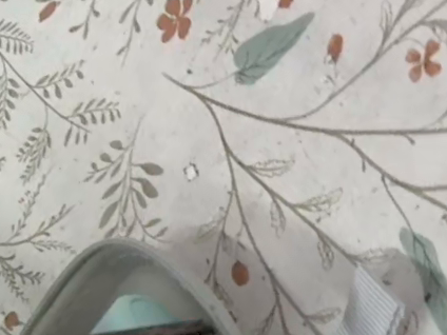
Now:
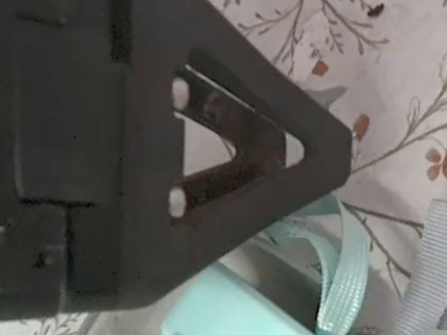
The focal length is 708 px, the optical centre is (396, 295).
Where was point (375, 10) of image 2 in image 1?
out of view
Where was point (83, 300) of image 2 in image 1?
moved
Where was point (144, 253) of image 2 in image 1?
moved
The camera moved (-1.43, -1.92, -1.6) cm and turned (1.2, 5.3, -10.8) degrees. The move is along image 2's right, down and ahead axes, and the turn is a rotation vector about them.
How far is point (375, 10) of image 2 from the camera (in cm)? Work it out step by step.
Same point in image 1: out of view, so can't triangulate
Depth by eye ≈ 25.0 cm
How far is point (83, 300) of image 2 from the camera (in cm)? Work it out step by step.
Same point in image 1: it moved, so can't triangulate
Depth by eye ≈ 13.3 cm
